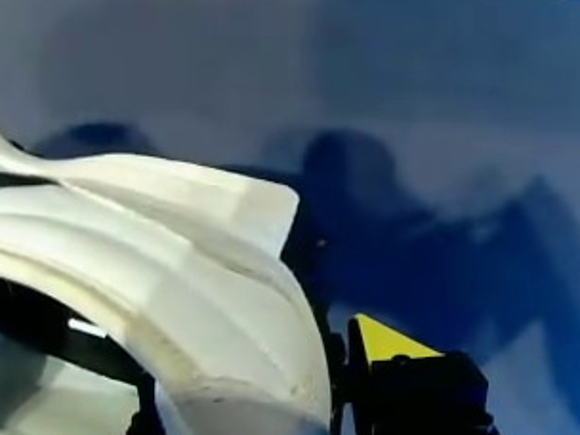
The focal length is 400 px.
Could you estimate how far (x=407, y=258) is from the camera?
0.312 m

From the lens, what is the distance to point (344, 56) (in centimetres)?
29.3

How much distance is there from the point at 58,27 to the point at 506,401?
555mm

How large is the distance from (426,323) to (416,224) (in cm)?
8.7

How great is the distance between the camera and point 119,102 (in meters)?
0.299

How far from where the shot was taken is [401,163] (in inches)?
11.92

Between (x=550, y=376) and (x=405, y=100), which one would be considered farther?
(x=550, y=376)

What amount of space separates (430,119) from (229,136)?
15.8 cm

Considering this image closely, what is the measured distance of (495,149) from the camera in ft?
0.985

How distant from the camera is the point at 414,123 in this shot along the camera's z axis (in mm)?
299

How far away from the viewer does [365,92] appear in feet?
0.972

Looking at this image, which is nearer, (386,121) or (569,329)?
(386,121)

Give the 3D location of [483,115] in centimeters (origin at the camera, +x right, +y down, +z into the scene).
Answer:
(16.0, -8.2, 29.7)

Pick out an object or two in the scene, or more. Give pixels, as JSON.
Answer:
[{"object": "white sneaker", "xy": [60, 256]}]

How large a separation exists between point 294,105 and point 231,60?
6.2 cm

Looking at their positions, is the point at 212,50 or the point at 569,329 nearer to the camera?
the point at 212,50

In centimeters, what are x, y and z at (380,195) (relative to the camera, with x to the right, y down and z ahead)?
(7.0, -1.6, 30.6)

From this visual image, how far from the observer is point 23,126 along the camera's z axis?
0.302 meters
